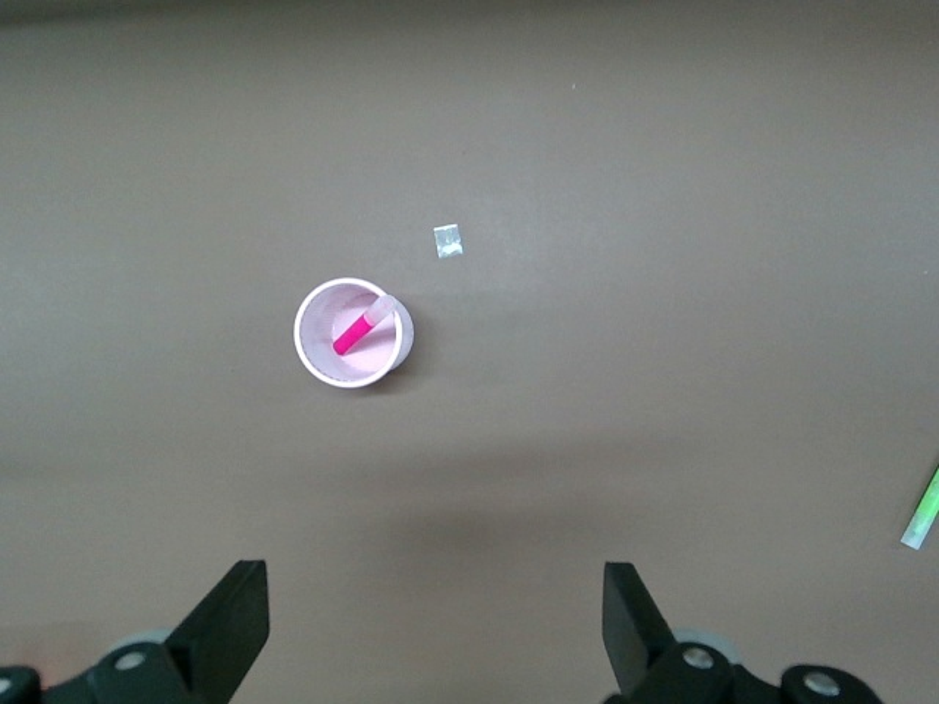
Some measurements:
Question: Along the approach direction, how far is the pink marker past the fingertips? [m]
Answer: 0.354 metres

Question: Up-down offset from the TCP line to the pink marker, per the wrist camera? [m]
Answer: 0.077 metres up

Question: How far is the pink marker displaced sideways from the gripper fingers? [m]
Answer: 0.071 metres left

